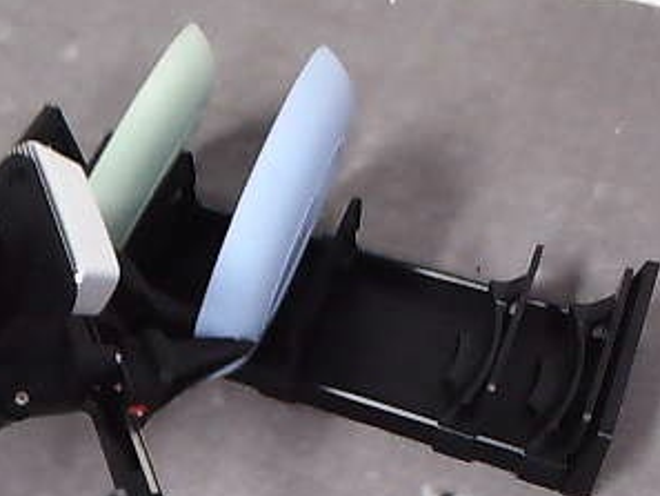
- viewer distance to the rack near (456, 354): 24.2 inches.
- camera depth of the spot at (405, 25): 31.9 inches.
- closest to lens, the spot at (401, 394) or the spot at (325, 81): The spot at (325, 81).
- depth reading for the spot at (216, 397): 24.2 inches.
- the rack near (456, 354) to the spot at (390, 248) straight line: 4.0 inches.
- estimated depth of the spot at (161, 10): 32.8 inches.
- distance camera to the spot at (390, 248): 26.8 inches.
